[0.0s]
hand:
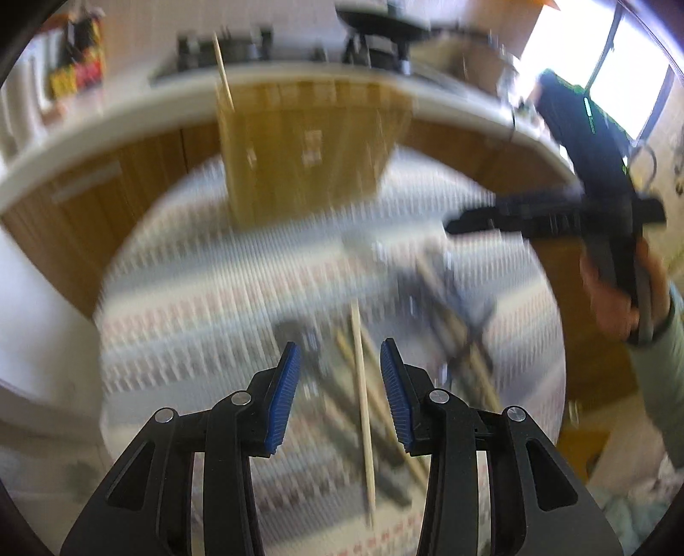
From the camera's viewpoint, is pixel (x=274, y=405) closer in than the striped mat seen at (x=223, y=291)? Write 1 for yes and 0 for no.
1
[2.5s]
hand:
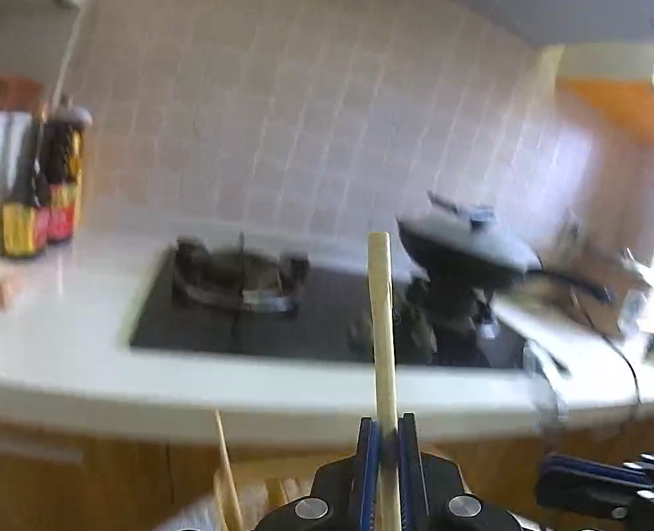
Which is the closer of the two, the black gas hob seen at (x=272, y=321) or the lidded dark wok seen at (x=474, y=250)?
It's the black gas hob.
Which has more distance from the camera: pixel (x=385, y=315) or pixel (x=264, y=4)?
Pixel (x=264, y=4), by depth.
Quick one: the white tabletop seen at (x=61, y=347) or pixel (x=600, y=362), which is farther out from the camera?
My answer is pixel (x=600, y=362).
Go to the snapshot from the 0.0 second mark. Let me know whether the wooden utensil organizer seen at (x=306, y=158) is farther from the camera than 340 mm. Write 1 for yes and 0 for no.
0
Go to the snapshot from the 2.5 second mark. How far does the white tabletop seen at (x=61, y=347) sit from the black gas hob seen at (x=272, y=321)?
Looks like 292 mm.
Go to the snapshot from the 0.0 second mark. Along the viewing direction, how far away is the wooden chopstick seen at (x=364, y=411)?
The wooden chopstick seen at (x=364, y=411) sits about 197 mm away.
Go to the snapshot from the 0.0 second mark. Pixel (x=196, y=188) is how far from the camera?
Estimated at 277 mm.
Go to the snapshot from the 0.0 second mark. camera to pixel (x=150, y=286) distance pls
It's roughly 206 mm from the lens.
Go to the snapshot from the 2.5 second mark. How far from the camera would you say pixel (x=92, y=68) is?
That's 704 mm.
